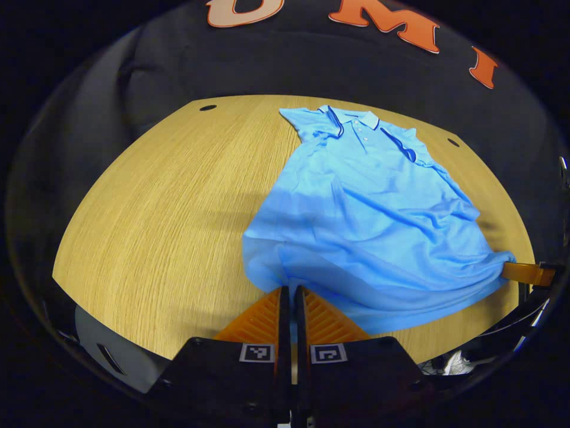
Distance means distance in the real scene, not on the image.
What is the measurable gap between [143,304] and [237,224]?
16.1 centimetres

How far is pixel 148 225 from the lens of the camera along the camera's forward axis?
21.0 centimetres

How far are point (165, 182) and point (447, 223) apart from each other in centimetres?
44.4

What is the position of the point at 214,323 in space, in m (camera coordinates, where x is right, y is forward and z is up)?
(-0.069, 0.143, -0.117)

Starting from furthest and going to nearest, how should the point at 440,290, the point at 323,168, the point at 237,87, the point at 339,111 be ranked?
the point at 237,87 > the point at 339,111 > the point at 323,168 > the point at 440,290

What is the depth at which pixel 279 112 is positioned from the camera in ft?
1.422

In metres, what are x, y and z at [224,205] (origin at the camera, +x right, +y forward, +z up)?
(-0.077, 0.233, 0.012)

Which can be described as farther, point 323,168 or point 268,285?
point 323,168

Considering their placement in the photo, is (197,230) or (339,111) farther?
(339,111)

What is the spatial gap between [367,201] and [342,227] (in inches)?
2.31

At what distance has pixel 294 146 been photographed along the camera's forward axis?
12.69 inches

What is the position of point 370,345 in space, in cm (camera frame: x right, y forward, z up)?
(3.8, 5.9, -6.7)

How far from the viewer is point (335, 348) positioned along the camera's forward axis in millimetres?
62

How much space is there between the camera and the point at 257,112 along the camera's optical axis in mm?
435

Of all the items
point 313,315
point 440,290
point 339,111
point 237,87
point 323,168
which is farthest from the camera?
point 237,87

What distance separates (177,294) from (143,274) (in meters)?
0.057

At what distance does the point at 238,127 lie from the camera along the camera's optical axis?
1.228 ft

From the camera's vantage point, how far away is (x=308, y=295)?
0.130 m

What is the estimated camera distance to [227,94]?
0.562 metres

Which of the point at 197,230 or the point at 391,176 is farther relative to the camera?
the point at 391,176

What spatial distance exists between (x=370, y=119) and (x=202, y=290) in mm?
548

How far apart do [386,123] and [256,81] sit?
463 mm

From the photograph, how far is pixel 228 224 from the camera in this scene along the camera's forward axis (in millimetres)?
215
